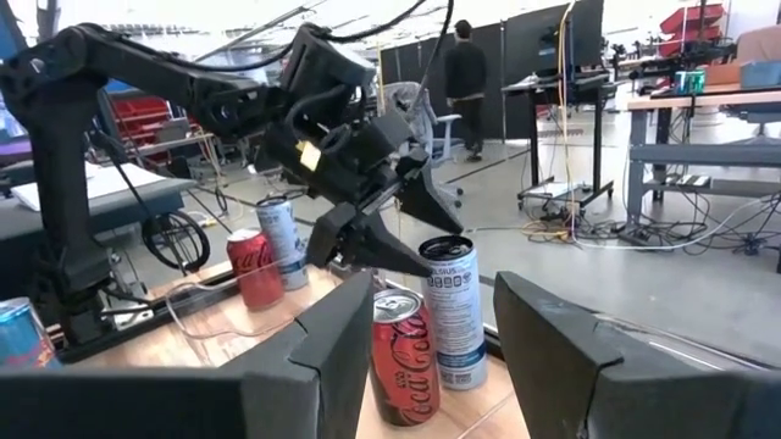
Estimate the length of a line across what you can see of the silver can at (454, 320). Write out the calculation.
Real span ≈ 15.9 cm
Opposite edges: (446, 237), (461, 389)
Span in the image = √((461 - 446)² + (389 - 237)²) = 153 px
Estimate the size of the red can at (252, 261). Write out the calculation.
Real span ≈ 12.8 cm
Opposite edges: (242, 230), (267, 306)
Span in the image = √((267 - 242)² + (306 - 230)²) = 80 px
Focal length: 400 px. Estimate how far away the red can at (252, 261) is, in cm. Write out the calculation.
Distance = focal length · real span / span in the image = 400 · 12.8 / 80 = 64.0 cm
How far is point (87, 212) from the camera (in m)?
0.533
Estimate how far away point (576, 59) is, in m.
2.556
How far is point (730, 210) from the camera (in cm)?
253.6
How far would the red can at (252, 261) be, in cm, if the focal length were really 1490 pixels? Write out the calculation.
Distance = focal length · real span / span in the image = 1490 · 12.8 / 80 = 238.4 cm
